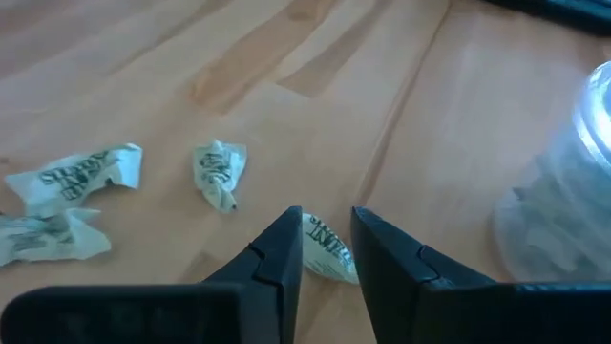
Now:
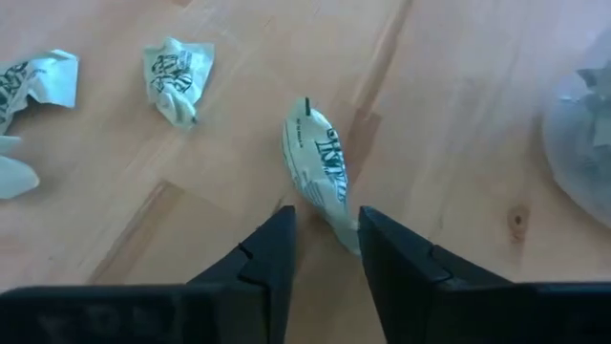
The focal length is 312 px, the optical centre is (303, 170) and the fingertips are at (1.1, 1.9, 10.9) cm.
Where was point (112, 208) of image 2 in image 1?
[163, 273]
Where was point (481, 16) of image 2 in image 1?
[449, 137]
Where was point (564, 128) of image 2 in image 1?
[508, 228]
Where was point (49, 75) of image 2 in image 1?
[123, 163]
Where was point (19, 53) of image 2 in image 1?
[97, 143]
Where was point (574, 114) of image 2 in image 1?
[514, 219]
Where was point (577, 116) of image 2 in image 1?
[516, 220]
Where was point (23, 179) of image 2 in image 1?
[98, 243]
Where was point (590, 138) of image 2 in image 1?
[524, 238]
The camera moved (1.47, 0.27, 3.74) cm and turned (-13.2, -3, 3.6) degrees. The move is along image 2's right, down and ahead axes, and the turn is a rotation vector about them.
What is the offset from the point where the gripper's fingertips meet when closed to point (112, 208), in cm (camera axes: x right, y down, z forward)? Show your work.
In image 1: (163, 273)
Lens distortion: small
With the camera's turn undone = (163, 273) rotated by (13.2, 3, -3.6) degrees = (193, 204)
Shift in x = 193 − 112 = 81 px
Pixels from centre = 193 − 303 = -110 px
Depth = (focal length × move right − pixels from centre × move ahead) ÷ shift = (312 × 1.47 − (-110) × 3.74) ÷ 81 = (458.64 − (-411.4)) ÷ 81 = 870.04 ÷ 81 = 10.7 cm
Right of the camera = (x − centre x) × depth ÷ focal length = (112 − 303) × 10.7 ÷ 312 = -6.6 cm
Down from the camera = (y − centre y) × depth ÷ focal length = (208 − 170) × 10.7 ÷ 312 = 1.3 cm
From the fingertips = (right, down, depth) − fingertips = (-6.6, 1.3, 10.7) − (1.1, 1.9, 10.9) = (-7.7, -0.6, -0.2) cm
Would the fingertips close on that exact spot? no
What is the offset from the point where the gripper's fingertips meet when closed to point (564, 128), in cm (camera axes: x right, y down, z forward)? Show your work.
In image 1: (508, 228)
Lens distortion: small
With the camera's turn undone = (508, 228) rotated by (13.2, 3, -3.6) degrees = (531, 142)
Shift in x = 531 − 564 = -33 px
Pixels from centre = 531 − 303 = 228 px
Depth = (focal length × move right − pixels from centre × move ahead) ÷ shift = (312 × 1.47 − 228 × 3.74) ÷ (-33) = (458.64 − 852.72) ÷ (-33) = -394.08 ÷ (-33) = 11.9 cm
Right of the camera = (x − centre x) × depth ÷ focal length = (564 − 303) × 11.9 ÷ 312 = 10.0 cm
Down from the camera = (y − centre y) × depth ÷ focal length = (128 − 170) × 11.9 ÷ 312 = -1.6 cm
From the fingertips = (right, down, depth) − fingertips = (10.0, -1.6, 11.9) − (1.1, 1.9, 10.9) = (8.9, -3.5, 1.0) cm
Would the fingertips close on that exact spot? no
